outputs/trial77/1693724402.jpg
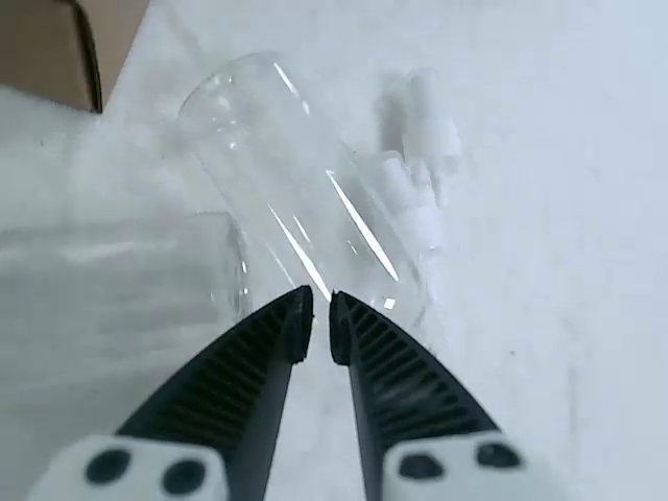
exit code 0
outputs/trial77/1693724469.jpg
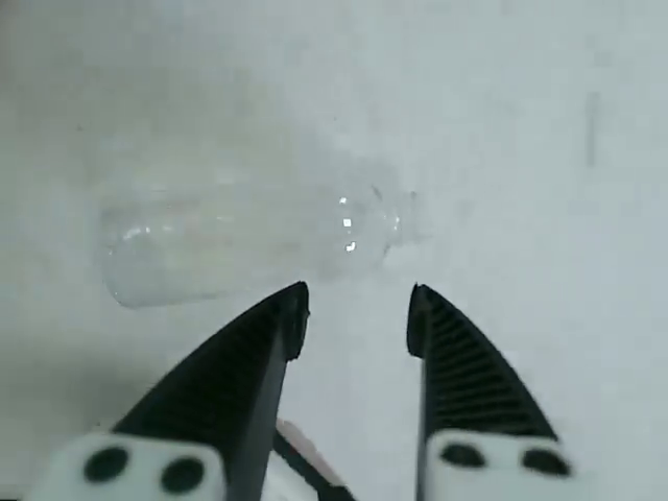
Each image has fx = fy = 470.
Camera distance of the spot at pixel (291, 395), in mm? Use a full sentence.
The spot at pixel (291, 395) is at a depth of 225 mm.
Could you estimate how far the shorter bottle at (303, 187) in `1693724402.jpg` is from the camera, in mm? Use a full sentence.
The estimated depth of the shorter bottle at (303, 187) in `1693724402.jpg` from the camera is 181 mm.
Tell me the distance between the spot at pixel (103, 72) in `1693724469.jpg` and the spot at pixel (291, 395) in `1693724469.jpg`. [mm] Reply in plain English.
Straight-line distance, the spot at pixel (103, 72) in `1693724469.jpg` to the spot at pixel (291, 395) in `1693724469.jpg`: 158 mm.
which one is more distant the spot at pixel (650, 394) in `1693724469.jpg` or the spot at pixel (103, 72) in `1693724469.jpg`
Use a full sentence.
For the spot at pixel (650, 394) in `1693724469.jpg` versus the spot at pixel (103, 72) in `1693724469.jpg`, the deeper object is the spot at pixel (650, 394) in `1693724469.jpg`.
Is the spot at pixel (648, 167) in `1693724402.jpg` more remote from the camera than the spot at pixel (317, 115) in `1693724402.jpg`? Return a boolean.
True
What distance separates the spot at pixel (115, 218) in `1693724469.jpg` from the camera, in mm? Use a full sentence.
Looking through the camera, the spot at pixel (115, 218) in `1693724469.jpg` is about 194 mm away.
